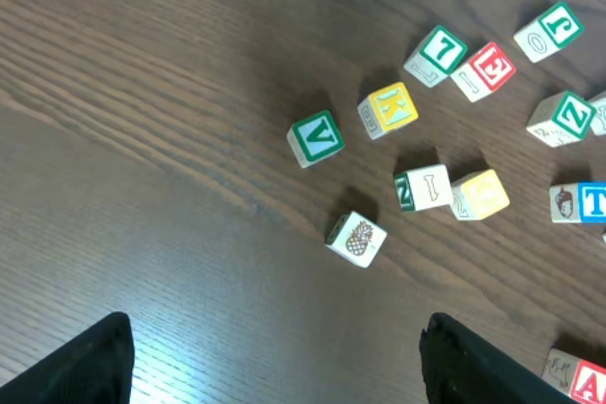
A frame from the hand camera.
Is the cube at (355, 239) to your left, gripper-wise? Answer yes or no.
Answer: No.
How far in front of the tool tip does the cube at (355, 239) sit along the approach axis, ignoring sideways offset? In cm, please.
Answer: About 18.6 cm.
